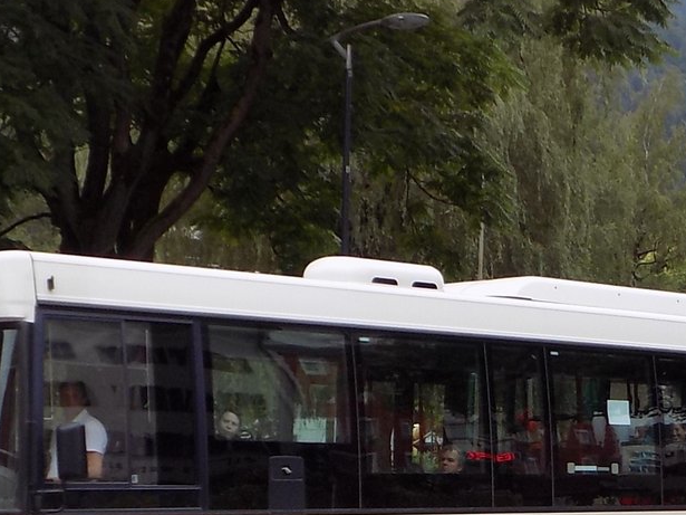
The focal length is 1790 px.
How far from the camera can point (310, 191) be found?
27299mm

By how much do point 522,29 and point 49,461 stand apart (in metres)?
11.8

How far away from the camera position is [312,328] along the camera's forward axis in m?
13.6

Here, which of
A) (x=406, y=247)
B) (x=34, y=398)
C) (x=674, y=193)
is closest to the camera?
(x=34, y=398)

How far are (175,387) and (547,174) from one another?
23971 mm

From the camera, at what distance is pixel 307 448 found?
13.3 m

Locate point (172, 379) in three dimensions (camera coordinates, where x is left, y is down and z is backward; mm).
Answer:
(1200, 854, -12539)

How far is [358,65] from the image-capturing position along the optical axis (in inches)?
1009

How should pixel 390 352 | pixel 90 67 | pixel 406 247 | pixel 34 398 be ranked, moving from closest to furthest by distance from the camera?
1. pixel 34 398
2. pixel 390 352
3. pixel 90 67
4. pixel 406 247

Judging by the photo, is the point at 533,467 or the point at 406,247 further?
the point at 406,247

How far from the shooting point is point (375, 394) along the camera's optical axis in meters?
13.8

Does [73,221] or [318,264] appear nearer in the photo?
[318,264]

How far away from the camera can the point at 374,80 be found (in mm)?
25624

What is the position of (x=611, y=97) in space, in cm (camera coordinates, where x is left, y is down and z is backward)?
(-662, -392, -4430)

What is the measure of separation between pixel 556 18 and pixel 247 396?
43.0 feet

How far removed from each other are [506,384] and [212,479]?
329cm

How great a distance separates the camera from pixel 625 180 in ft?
142

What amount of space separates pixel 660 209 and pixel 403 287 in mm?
39193

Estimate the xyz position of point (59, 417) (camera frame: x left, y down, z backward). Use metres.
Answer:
(1.88, 1.06, -11.81)

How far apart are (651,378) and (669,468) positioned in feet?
2.77

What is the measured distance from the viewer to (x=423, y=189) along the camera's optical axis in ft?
94.4

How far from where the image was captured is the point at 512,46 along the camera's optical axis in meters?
22.1

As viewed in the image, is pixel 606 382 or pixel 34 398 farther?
pixel 606 382
